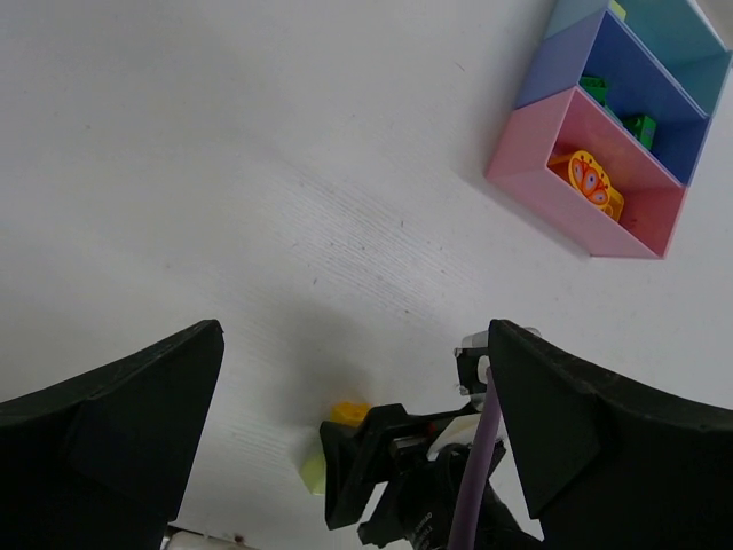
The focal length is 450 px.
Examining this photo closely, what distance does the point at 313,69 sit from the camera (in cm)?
33.1

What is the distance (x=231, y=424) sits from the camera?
32.2cm

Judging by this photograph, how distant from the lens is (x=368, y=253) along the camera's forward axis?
1.180 feet

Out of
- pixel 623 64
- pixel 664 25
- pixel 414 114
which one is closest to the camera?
pixel 414 114

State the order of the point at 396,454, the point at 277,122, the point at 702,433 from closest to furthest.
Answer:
the point at 702,433, the point at 396,454, the point at 277,122

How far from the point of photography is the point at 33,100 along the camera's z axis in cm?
26.1

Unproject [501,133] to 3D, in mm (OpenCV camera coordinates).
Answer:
(120, -135, 409)

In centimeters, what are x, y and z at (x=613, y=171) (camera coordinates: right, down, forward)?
(23.6, -10.7, 43.1)

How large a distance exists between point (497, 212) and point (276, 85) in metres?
0.221

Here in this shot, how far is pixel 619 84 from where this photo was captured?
424 millimetres

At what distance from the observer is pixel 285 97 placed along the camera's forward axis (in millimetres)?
324

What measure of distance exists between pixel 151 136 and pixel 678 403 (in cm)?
31.0

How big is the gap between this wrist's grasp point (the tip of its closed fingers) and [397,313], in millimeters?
228

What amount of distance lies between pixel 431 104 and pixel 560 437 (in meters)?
0.335

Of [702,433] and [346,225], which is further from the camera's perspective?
[346,225]

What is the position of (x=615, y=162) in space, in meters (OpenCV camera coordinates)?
(0.230, -0.112, 0.416)

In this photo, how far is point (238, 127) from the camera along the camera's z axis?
1.022 ft

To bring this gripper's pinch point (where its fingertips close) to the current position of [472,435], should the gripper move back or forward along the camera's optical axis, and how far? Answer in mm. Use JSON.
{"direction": "forward", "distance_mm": 97}

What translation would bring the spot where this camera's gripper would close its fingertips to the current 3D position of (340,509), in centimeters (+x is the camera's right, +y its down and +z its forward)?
(-1.2, 12.2, 12.0)

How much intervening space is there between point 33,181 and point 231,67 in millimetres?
144

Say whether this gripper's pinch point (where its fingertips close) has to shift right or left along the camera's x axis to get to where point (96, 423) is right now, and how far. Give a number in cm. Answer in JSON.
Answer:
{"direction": "left", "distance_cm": 4.6}

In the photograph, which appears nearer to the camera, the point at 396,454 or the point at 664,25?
the point at 396,454

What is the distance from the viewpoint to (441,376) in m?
0.398

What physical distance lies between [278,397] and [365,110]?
9.08 inches

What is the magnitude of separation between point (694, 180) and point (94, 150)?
2.057ft

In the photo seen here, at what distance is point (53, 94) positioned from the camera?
0.869ft

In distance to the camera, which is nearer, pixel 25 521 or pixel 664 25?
pixel 25 521
